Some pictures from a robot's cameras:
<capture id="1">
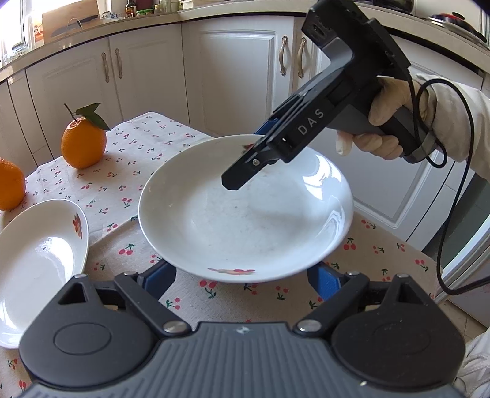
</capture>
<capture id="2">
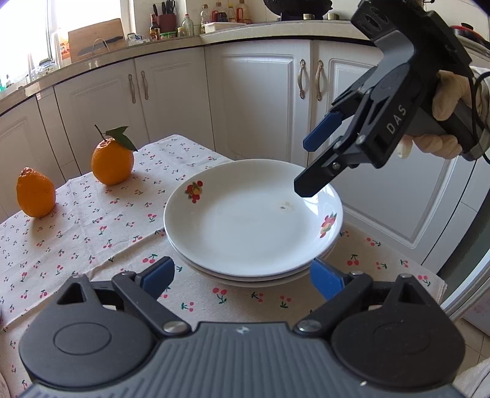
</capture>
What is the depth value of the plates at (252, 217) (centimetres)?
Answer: about 25.4 cm
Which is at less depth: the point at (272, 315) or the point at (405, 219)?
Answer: the point at (272, 315)
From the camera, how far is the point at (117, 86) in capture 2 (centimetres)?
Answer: about 78.9 cm
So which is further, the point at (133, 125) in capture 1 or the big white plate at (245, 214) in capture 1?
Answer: the point at (133, 125) in capture 1
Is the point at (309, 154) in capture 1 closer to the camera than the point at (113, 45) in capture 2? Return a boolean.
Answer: true
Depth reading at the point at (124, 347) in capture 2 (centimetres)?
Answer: about 4.6 cm
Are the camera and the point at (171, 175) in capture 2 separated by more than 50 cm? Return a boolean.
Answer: false
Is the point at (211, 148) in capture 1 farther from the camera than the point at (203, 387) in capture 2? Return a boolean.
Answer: true
